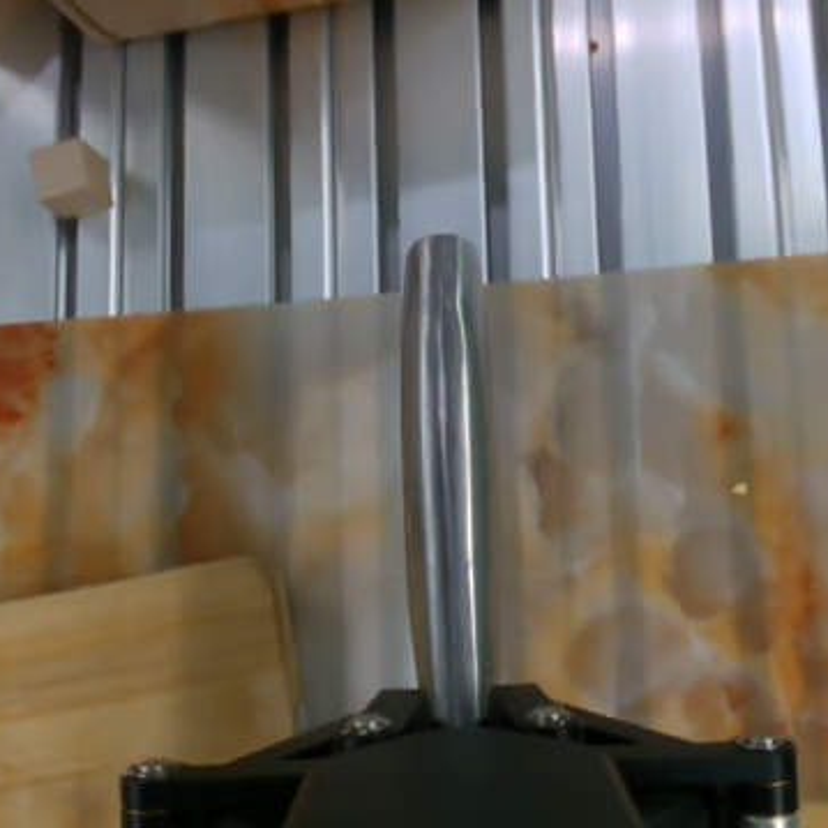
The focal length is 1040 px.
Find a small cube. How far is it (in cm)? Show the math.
Location: (72, 169)
Edge pixels: (63, 141), (82, 215)
Apparent size = sqrt((82 - 63)^2 + (215 - 141)^2) = 76 px
True size ≈ 2.7 cm
Distance = focal length * true size / apparent size = 1040 * 2.7 / 76 = 36.9 cm
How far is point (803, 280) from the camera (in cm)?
36.4
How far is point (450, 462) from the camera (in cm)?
15.3
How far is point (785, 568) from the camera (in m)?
0.350
